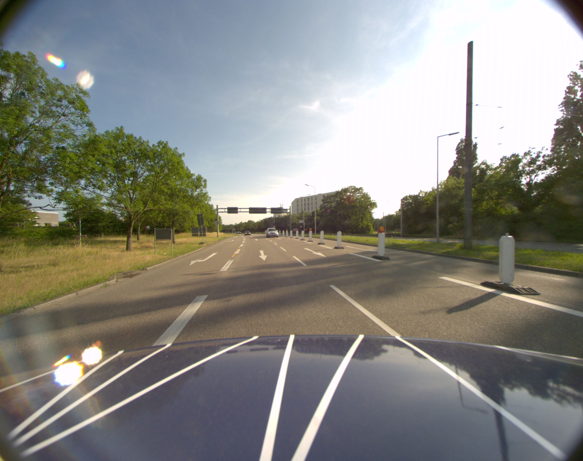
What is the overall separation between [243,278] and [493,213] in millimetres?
37709

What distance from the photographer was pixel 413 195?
5607 centimetres

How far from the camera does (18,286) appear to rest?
627cm

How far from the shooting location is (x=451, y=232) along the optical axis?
105 ft

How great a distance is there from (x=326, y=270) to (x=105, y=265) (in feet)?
34.8

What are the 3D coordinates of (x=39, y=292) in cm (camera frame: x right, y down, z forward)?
(-713, 167, 577)

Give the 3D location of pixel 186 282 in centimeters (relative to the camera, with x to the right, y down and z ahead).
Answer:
(-353, 165, 680)

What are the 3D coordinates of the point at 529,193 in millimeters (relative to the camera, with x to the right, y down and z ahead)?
(27321, -4514, 23576)

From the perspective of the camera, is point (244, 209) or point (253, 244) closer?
point (253, 244)

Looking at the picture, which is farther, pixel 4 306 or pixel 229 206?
pixel 229 206

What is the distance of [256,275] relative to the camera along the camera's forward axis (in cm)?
738

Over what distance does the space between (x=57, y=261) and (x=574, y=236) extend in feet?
124

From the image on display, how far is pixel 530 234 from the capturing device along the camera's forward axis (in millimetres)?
21211

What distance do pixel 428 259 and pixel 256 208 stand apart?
43.6 m

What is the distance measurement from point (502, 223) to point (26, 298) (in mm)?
35828

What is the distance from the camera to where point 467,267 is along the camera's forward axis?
24.4 feet

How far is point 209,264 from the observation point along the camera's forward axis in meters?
10.4

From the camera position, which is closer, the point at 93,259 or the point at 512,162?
the point at 93,259

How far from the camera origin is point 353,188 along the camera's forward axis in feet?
184

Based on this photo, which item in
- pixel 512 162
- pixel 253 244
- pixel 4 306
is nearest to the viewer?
pixel 4 306

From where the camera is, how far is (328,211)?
51.9 m

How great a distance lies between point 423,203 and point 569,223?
25744mm

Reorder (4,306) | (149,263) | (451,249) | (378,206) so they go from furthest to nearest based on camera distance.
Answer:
(378,206), (451,249), (149,263), (4,306)
